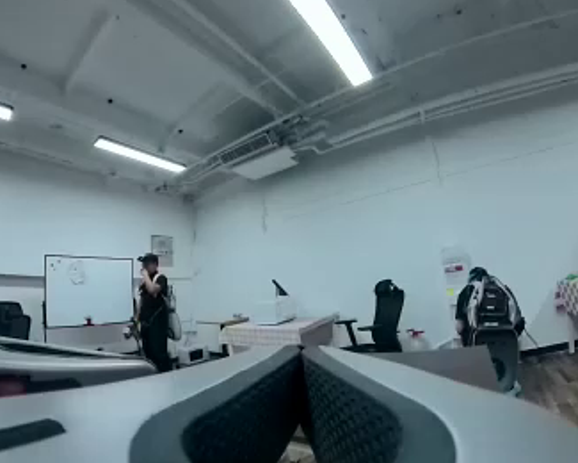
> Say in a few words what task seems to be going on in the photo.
Unclear from this photo
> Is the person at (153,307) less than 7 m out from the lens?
Yep
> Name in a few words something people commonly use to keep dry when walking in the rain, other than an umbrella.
A raincoat
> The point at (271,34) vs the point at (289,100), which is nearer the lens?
point at (271,34)
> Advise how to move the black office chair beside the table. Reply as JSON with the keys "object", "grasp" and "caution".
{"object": "black office chair", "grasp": "hold the backrest firmly and push slowly", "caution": "avoid bumping the table or the people nearby"}
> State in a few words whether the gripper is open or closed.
It looks closed
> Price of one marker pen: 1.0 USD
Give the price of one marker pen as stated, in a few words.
1.0 USD
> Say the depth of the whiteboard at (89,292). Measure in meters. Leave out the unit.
3.05
